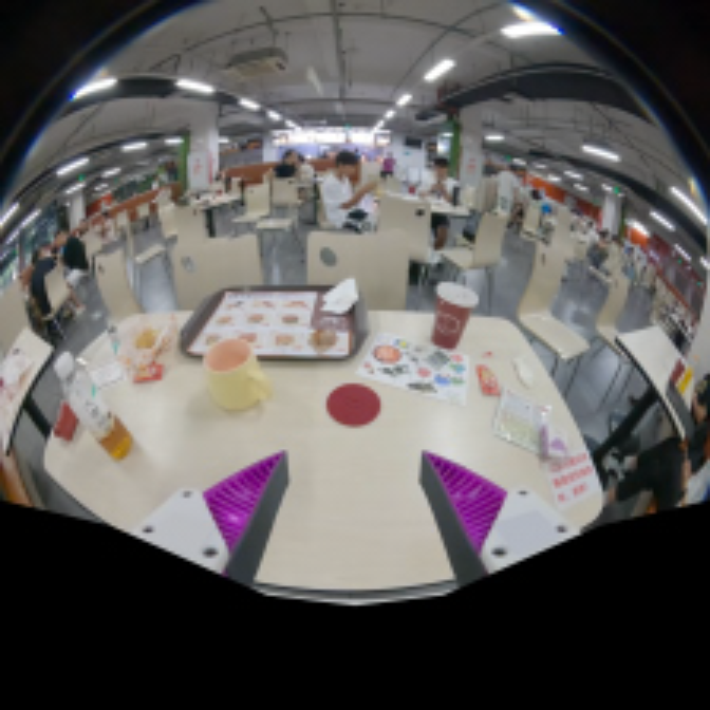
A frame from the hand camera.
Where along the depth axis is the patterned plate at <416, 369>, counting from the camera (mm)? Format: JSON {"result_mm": 532}
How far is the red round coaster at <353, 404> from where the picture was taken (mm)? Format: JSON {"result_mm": 461}
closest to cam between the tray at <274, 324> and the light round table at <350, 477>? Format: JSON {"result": "light round table"}
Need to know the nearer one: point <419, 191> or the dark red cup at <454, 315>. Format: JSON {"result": "dark red cup at <454, 315>"}
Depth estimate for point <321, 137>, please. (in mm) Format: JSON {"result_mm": 5626}
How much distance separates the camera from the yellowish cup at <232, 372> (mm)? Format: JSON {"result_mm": 383}
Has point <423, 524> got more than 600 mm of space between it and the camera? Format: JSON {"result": false}
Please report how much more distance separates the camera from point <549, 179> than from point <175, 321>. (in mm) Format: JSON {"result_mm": 4401}
